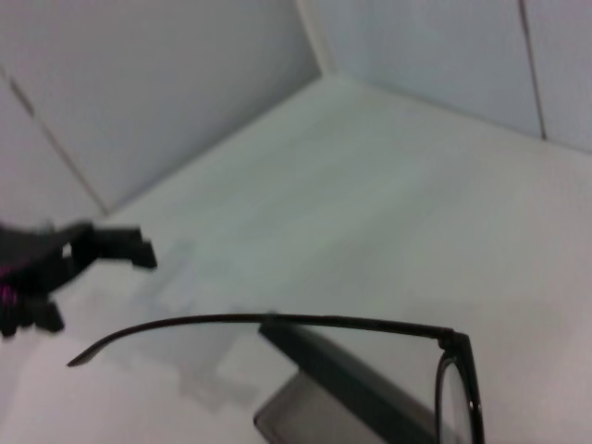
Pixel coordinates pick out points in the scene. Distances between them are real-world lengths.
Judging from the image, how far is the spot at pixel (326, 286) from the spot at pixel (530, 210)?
Estimated: 0.189 m.
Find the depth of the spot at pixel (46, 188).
The camera is 0.710 m from the spot at pixel (46, 188).
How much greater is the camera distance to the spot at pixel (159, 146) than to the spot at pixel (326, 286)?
0.256 m farther.
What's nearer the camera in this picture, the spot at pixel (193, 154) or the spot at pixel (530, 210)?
The spot at pixel (530, 210) is nearer.
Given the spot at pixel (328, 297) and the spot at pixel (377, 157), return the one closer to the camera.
The nearer one is the spot at pixel (328, 297).
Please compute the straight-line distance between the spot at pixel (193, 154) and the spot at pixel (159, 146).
I get 0.055 m.
